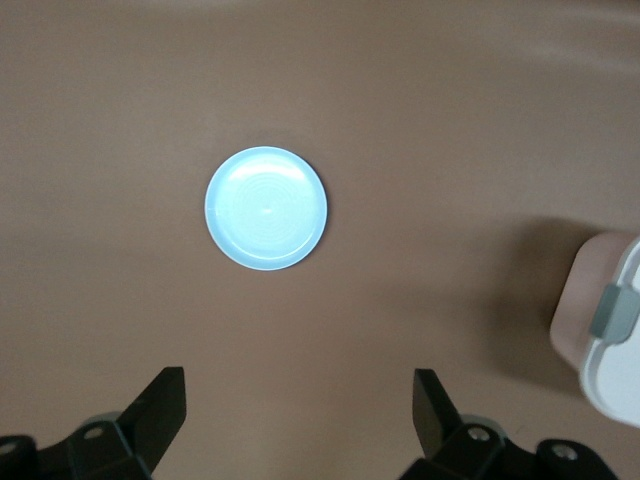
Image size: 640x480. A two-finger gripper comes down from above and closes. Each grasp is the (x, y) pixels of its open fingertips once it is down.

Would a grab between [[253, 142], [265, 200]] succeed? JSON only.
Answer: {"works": true}

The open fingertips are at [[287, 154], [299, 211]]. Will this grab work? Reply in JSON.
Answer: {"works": false, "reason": "too_narrow"}

